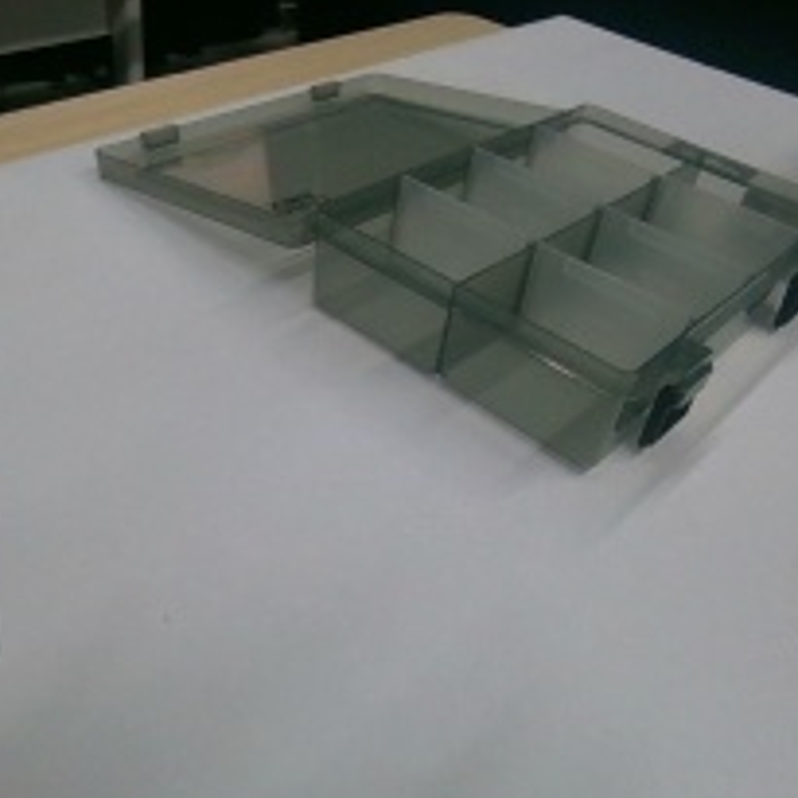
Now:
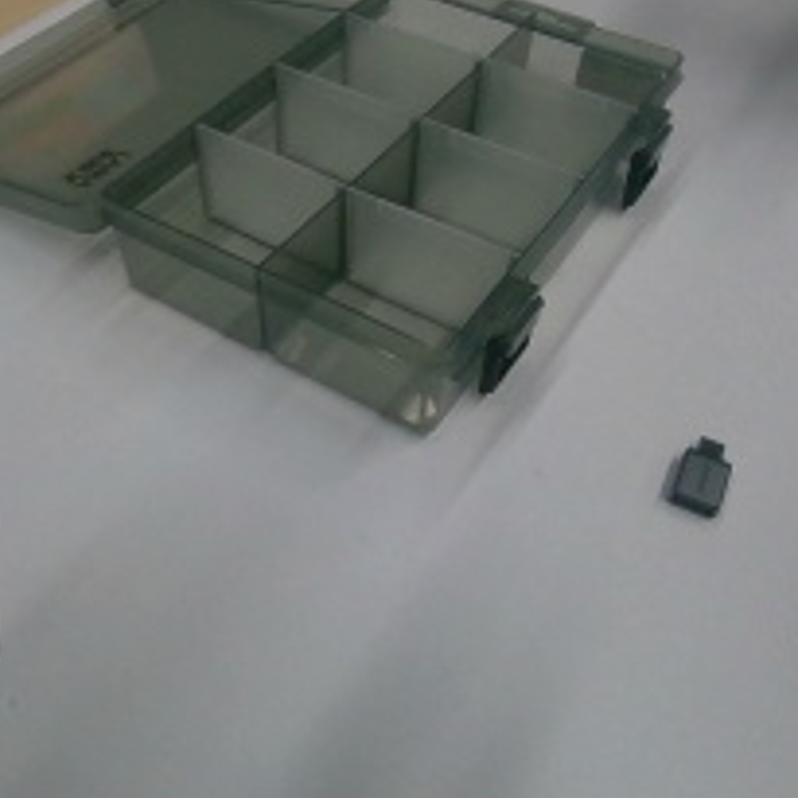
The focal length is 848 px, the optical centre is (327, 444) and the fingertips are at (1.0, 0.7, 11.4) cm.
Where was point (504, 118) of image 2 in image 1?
[671, 230]
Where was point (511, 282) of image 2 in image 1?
[685, 342]
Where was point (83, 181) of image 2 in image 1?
[286, 210]
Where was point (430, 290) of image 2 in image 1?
[601, 343]
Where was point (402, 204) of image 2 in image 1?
[588, 264]
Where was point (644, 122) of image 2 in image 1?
out of view
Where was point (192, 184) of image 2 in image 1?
[383, 232]
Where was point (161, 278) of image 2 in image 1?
[349, 299]
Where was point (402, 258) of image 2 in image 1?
[578, 314]
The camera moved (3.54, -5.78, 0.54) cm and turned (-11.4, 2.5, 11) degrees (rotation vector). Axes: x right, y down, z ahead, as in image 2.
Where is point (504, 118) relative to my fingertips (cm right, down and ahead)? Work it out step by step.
In image 1: (671, 230)
Lens distortion: small
Corrected for the turn = (671, 230) rotated by (11.4, -2.5, -11) degrees = (588, -20)
Disparity in y = -20 - 118 = -138 px
Pixels from centre = -20 - 444 = -464 px
Depth = (focal length * move down - pixels from centre * move ahead) / disparity = (848 * (-5.78) - (-464) * 0.54) / (-138) = (-4901.44 - (-250.56)) / (-138) = -4650.88 / (-138) = 33.7 cm
Right of the camera = (x - centre x) * depth / focal length = (504 - 327) * 33.7 / 848 = 7.0 cm
Down from the camera = (y - centre y) * depth / focal length = (118 - 444) * 33.7 / 848 = -13.0 cm
From the fingertips = (right, down, depth) - fingertips = (7.0, -13.0, 33.7) - (1.0, 0.7, 11.4) = (6.0, -13.7, 22.3) cm
If I closed now, would that point be between the fingertips? no
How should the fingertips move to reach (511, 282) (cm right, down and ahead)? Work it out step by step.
In image 1: (685, 342)
Lens distortion: small
Corrected for the turn = (685, 342) rotated by (11.4, -2.5, -11) degrees = (617, 102)
Disparity in y = 102 - 282 = -180 px
Pixels from centre = 102 - 444 = -342 px
Depth = (focal length * move down - pixels from centre * move ahead) / disparity = (848 * (-5.78) - (-342) * 0.54) / (-180) = (-4901.44 - (-184.68)) / (-180) = -4716.76 / (-180) = 26.2 cm
Right of the camera = (x - centre x) * depth / focal length = (511 - 327) * 26.2 / 848 = 5.7 cm
Down from the camera = (y - centre y) * depth / focal length = (282 - 444) * 26.2 / 848 = -5.0 cm
From the fingertips = (right, down, depth) - fingertips = (5.7, -5.0, 26.2) - (1.0, 0.7, 11.4) = (4.7, -5.7, 14.8) cm
If I closed now, would that point be between the fingertips? no
